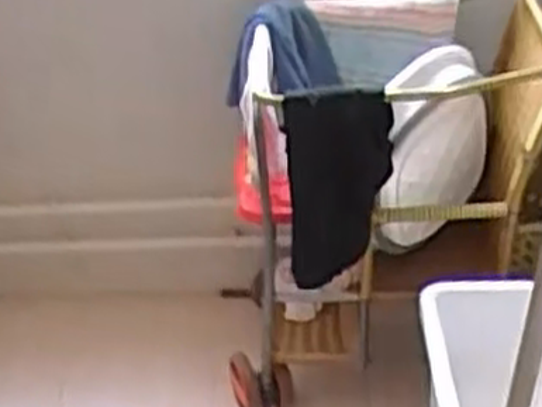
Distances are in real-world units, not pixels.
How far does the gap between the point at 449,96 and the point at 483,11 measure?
3.77 inches

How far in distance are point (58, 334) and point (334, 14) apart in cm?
83.9

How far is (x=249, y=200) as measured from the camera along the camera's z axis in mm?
1417

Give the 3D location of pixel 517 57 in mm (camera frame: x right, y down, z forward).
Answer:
(284, -168, 1274)

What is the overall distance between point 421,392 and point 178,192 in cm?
46.1

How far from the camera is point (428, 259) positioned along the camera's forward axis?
147.6cm

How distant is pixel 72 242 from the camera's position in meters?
1.63

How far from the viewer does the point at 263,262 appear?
5.574 feet

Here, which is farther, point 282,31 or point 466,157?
point 466,157

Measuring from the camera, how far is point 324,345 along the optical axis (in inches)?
63.07

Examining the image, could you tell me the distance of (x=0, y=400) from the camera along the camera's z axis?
1.78m

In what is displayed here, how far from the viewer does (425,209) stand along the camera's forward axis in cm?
138.1

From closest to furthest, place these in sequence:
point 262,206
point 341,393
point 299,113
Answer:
point 299,113, point 262,206, point 341,393

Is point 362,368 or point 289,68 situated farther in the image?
point 362,368

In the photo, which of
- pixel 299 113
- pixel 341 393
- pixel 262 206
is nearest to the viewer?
pixel 299 113

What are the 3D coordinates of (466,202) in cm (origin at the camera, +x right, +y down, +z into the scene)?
(25.1, -0.1, 139.4)

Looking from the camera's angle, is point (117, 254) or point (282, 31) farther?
point (117, 254)

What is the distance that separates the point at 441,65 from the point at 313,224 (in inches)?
11.60

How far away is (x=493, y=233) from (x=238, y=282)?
1.609 ft

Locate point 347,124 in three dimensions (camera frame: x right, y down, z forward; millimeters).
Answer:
(80, -83, 1151)

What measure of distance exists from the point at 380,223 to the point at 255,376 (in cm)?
37.5

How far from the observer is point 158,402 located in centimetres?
169.7

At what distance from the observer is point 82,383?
1.74 m
